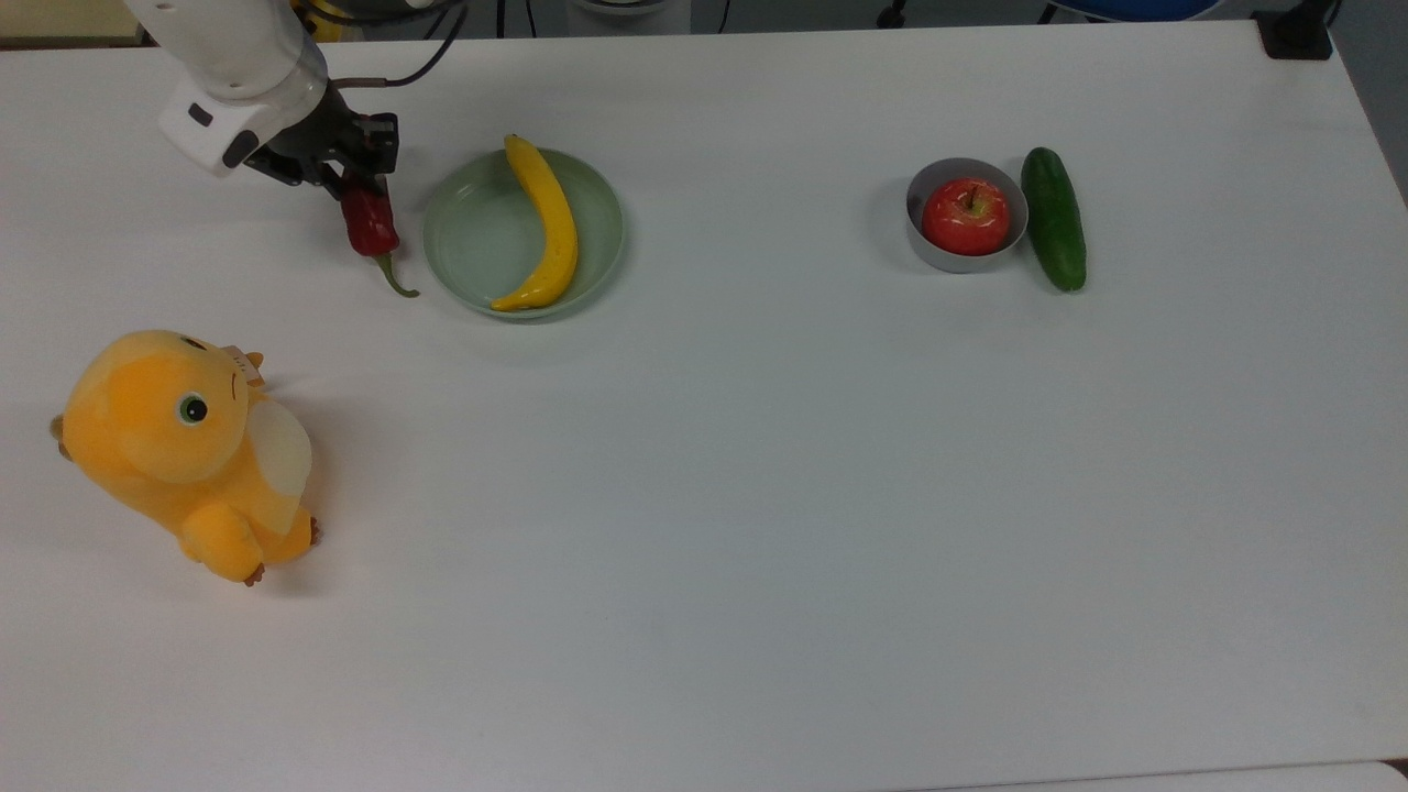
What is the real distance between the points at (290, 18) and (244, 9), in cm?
6.9
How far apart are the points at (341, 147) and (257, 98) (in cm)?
13.4
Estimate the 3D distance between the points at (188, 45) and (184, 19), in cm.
2.7
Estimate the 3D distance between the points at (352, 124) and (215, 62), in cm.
16.6
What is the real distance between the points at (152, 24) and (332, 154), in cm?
21.6
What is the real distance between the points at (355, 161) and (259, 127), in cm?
13.9
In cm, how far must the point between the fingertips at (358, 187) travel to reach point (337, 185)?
1.9
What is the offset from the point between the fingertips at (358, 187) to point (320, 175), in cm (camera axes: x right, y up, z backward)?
-1.7, 0.1, 4.9
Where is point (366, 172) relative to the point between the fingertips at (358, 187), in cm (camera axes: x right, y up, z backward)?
2.5, 0.4, 4.9
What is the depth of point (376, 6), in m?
0.656
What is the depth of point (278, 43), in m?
0.688
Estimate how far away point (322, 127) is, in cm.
78.4
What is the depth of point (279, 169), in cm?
86.7
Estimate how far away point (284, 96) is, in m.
0.719
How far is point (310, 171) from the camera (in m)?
0.864
